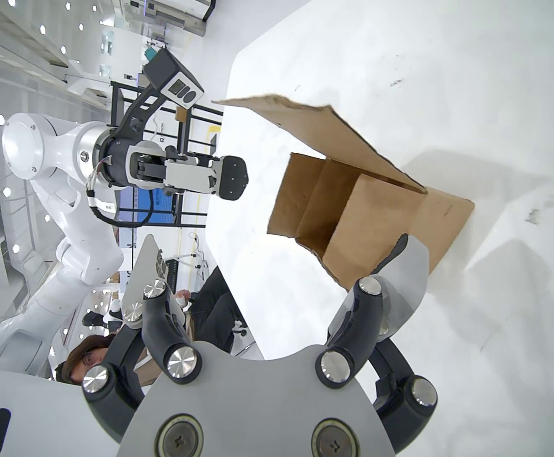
**Find the distance between the spot at pixel (x=69, y=199) and the camera. I need it in centimeters.**
28.8

**Where along the depth axis is the spot at pixel (x=398, y=278), counting from the camera? I need it in centimeters.**
7.4

**camera to the spot at pixel (x=61, y=72) distance pls
I need it in centimeters.**
403.0

**Where along the depth axis is the spot at pixel (x=468, y=396), counting from the camera? I need it in centimeters.**
12.8

**How much distance separates the camera from the spot at pixel (x=76, y=176)? I need it in centimeters.**
22.9

**closer to camera: the spot at pixel (x=472, y=179) or the spot at pixel (x=37, y=135)?**
spot at pixel (x=472, y=179)

